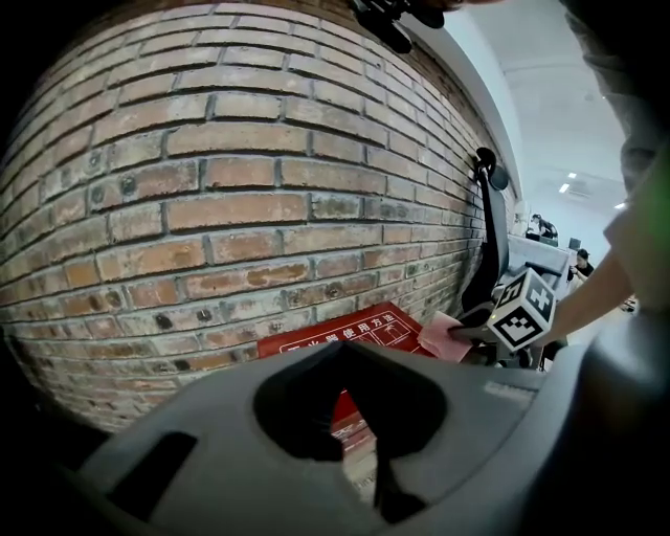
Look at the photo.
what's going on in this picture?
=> a gripper's wide-angle camera faces a brick wall with a red panel with white writing at its base, while a person's arm and another device holding a pink cloth are off to the right.
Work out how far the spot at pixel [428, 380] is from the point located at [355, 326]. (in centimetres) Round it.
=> approx. 30 cm
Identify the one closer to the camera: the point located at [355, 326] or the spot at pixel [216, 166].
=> the spot at pixel [216, 166]
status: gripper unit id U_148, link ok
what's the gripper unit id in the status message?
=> the gripper unit id is U_148.
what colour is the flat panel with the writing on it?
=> red
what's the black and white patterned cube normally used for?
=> visual position tracking
